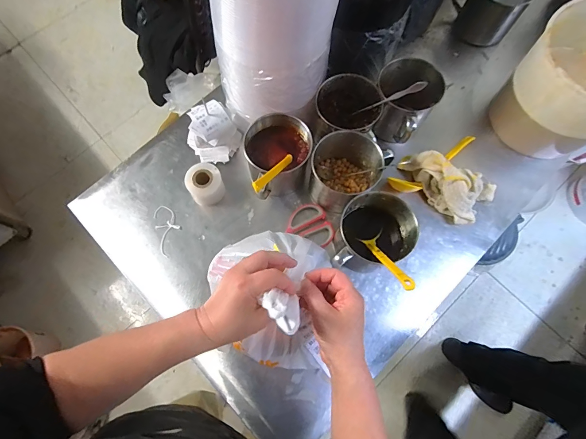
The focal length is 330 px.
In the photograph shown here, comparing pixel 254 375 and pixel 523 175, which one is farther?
pixel 523 175

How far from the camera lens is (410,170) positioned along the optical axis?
0.635m

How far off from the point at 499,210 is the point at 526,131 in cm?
15.9

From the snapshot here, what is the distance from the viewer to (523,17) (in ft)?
2.627

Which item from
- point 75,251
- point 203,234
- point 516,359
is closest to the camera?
point 203,234

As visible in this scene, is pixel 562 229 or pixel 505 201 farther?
pixel 562 229

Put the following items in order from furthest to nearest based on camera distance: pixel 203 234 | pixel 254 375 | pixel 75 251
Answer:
pixel 75 251 > pixel 203 234 > pixel 254 375

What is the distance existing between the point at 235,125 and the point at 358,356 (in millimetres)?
462

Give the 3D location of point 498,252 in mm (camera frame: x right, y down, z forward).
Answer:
(635, 101, 1075)

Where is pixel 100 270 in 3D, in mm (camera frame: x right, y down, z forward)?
(-811, 216, 1344)

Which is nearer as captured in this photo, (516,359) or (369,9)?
(369,9)

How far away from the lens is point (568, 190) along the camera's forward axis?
1475 millimetres

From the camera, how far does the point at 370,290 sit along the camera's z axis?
57.1cm

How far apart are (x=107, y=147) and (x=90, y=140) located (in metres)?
0.084

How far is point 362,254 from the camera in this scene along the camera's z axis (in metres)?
0.538

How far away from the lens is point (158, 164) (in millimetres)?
629

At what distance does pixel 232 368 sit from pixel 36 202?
1.333 meters

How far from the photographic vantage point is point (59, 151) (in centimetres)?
144.6

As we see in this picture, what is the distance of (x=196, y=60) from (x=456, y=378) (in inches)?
55.86

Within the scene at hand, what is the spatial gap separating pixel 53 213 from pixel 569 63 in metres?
1.699

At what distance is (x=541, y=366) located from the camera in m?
0.901

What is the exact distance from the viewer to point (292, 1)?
0.402m

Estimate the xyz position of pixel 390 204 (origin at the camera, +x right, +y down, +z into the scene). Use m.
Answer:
(0.150, -0.024, 0.532)
